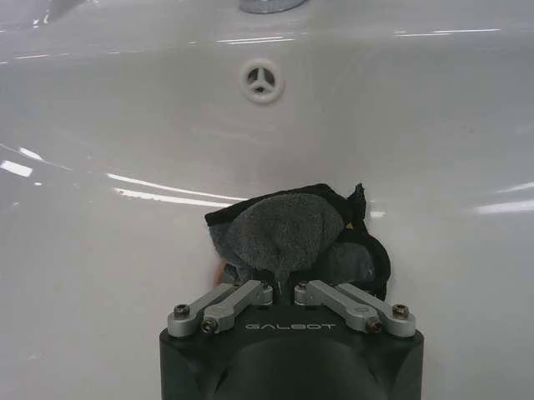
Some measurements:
the white washbasin depth estimate (metres) ... 0.245
the drain at 262,82 breadth (metres) ... 0.026
